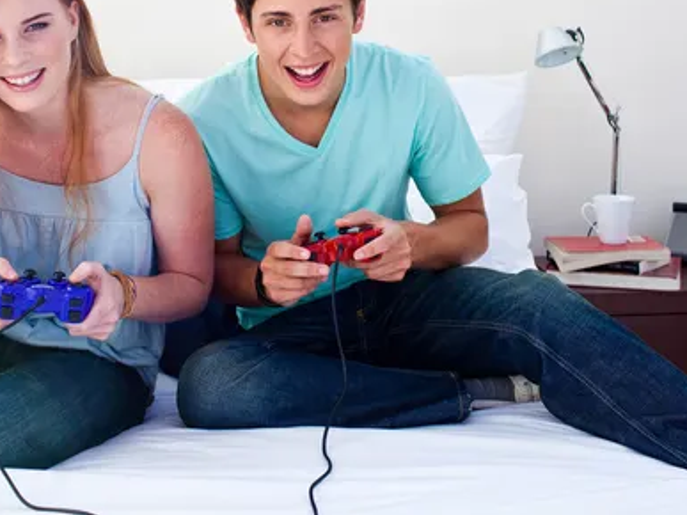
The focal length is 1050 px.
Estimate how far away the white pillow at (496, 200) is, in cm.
186.7
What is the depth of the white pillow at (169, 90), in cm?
201.6
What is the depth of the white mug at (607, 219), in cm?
193.8
